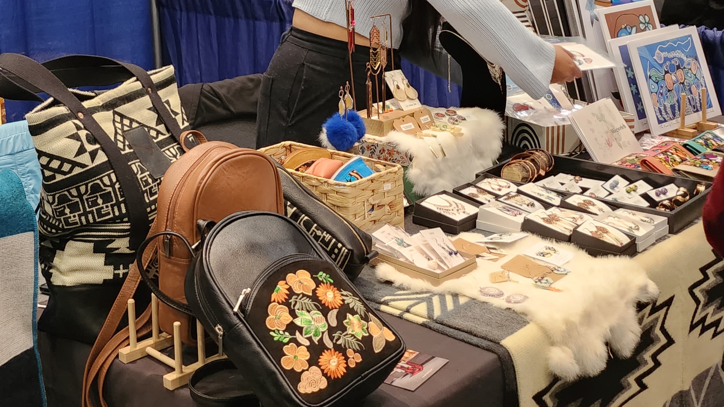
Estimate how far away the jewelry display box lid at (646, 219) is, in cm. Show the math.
Edge pixels: (620, 208), (664, 235)
True size ~ 9.7 cm
Size in pixels = sqrt((664 - 620)**2 + (235 - 208)**2) = 52 px
Focal length ~ 720 px
Distance = focal length * true size / size in pixels = 720 * 9.7 / 52 = 134.3 cm
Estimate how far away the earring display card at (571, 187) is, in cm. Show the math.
Edge pixels: (561, 186), (582, 189)
True size ~ 4.7 cm
Size in pixels = sqrt((582 - 561)**2 + (189 - 186)**2) = 21 px
Distance = focal length * true size / size in pixels = 720 * 4.7 / 21 = 161.1 cm
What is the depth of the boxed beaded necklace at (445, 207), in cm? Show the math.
Edge pixels: (420, 203), (478, 210)
True size ~ 11.5 cm
Size in pixels = sqrt((478 - 420)**2 + (210 - 203)**2) = 58 px
Distance = focal length * true size / size in pixels = 720 * 11.5 / 58 = 142.8 cm
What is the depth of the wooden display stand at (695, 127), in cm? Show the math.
Edge pixels: (705, 88), (663, 134)
True size ~ 17.8 cm
Size in pixels = sqrt((705 - 663)**2 + (134 - 88)**2) = 62 px
Distance = focal length * true size / size in pixels = 720 * 17.8 / 62 = 206.7 cm
